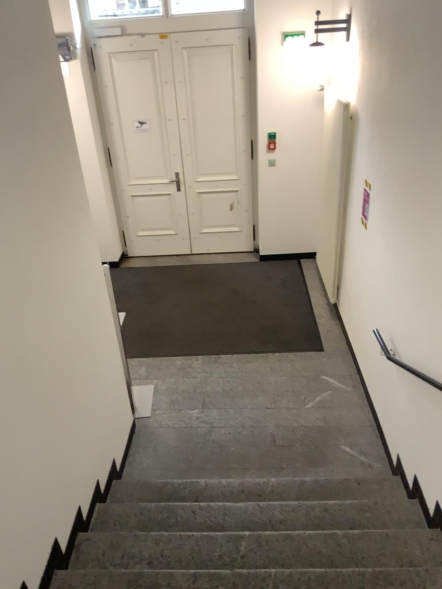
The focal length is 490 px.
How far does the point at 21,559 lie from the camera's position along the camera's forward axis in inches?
77.9

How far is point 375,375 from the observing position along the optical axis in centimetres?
365

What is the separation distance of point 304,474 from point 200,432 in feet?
3.01

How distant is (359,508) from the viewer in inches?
112

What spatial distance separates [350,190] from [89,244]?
8.98 feet

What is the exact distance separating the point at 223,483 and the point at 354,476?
886mm

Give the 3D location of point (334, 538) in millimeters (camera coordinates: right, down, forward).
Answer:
(592, 1303, 2545)

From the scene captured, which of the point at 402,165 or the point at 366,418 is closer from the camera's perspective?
the point at 402,165

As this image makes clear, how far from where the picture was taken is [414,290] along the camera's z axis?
9.38ft

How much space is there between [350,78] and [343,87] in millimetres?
124

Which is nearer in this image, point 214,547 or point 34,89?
point 34,89

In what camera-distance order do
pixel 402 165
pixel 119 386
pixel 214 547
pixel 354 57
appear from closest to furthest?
pixel 214 547 → pixel 402 165 → pixel 119 386 → pixel 354 57

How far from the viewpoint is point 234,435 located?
3.82 meters

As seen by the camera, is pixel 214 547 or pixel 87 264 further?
pixel 87 264

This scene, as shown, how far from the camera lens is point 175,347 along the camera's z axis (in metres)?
4.88

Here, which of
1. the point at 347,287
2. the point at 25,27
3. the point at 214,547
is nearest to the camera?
the point at 25,27

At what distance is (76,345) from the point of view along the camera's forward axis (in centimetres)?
262

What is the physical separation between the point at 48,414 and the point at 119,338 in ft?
4.69

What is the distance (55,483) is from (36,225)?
3.95 ft

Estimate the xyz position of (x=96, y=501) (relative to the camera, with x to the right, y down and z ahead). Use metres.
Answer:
(-0.74, 1.29, 2.94)

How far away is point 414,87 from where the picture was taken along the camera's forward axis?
2.74 metres

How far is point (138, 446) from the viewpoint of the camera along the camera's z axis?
376cm

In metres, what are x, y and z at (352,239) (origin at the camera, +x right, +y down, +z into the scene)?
(1.24, -0.46, 4.60)
